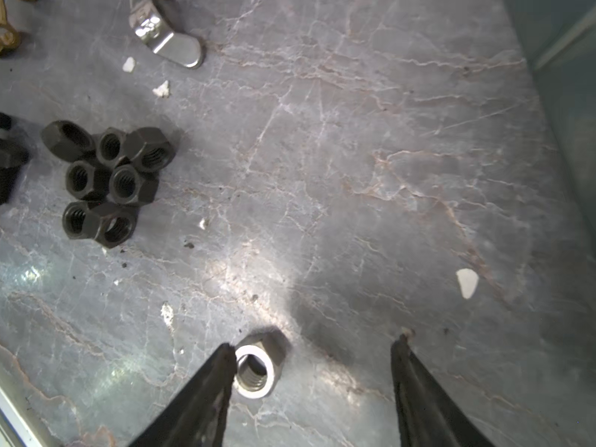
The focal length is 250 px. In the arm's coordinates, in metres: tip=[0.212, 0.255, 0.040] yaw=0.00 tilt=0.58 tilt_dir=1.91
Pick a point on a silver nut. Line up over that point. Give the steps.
Silver nut: at (259, 349)
Where the gripper would land: (320, 331)
Gap right in the image ≈ -0.027 m
Gap up in the image ≈ -0.006 m
Image right, in the arm's axes = (cos(yaw), sin(yaw)) = (cos(0.00), sin(0.00)) = (1.000, 0.000)
Image up, in the arm's axes = (-sin(yaw), cos(yaw)) = (0.000, 1.000)
Move = gap right × image right + gap up × image up = -0.027 × (1.000, 0.000) + (-0.006) × (0.000, 1.000) = (-0.027, -0.006) m
Goal = tip + move = (0.212, 0.255) + (-0.027, -0.006) = (0.185, 0.249) m
Length of the move = √((-0.027)² + (-0.006)²) = 0.028 m
Lined up before the move (within 0.02 m)? 0.028 ≥ 0.02, so no
